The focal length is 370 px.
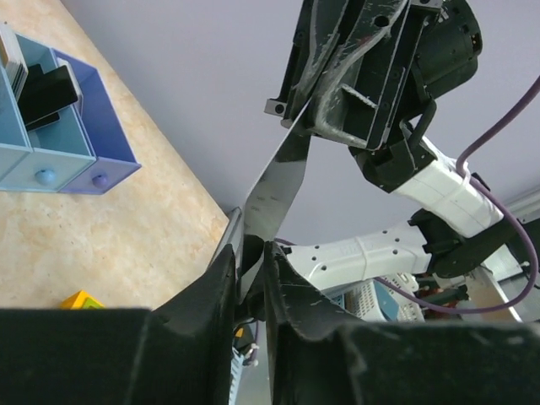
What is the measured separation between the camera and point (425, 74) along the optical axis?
286 mm

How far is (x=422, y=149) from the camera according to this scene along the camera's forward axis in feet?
1.143

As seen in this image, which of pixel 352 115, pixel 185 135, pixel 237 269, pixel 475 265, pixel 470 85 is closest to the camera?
pixel 237 269

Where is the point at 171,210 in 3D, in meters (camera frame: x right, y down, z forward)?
(-0.170, 0.014, 0.622)

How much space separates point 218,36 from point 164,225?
37.5cm

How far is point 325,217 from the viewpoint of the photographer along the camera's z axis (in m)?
0.833

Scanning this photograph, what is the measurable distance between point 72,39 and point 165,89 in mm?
189

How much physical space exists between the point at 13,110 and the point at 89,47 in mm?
377

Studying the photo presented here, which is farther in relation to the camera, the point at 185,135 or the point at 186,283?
the point at 185,135

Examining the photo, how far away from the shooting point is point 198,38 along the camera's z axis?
2.273 ft

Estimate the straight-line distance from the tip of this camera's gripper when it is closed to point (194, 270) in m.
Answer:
0.470

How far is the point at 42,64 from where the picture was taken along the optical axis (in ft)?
1.425

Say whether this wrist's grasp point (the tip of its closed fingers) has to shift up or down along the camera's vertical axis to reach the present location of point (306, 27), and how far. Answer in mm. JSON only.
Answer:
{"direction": "up", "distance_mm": 127}

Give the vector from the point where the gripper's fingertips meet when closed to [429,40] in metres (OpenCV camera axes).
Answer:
(0.125, -0.138, 0.123)

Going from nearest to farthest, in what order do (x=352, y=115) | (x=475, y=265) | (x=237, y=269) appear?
(x=237, y=269), (x=352, y=115), (x=475, y=265)

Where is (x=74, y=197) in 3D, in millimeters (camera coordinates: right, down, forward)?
(-249, -7, 450)

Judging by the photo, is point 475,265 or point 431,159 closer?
point 431,159

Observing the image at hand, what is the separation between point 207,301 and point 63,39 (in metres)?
0.677

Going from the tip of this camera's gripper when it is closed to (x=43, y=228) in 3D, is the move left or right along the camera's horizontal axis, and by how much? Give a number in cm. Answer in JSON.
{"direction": "left", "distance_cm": 24.4}

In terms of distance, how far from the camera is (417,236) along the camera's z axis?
50.9cm

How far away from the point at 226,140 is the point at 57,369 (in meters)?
0.765

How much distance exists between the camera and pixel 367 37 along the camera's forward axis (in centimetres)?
18.4

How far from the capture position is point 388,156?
13.06 inches

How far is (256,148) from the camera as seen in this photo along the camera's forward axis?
0.779 meters

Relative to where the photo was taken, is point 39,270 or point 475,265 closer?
point 39,270

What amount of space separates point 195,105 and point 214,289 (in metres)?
0.708

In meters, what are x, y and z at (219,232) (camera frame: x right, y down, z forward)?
(-0.101, 0.060, 0.727)
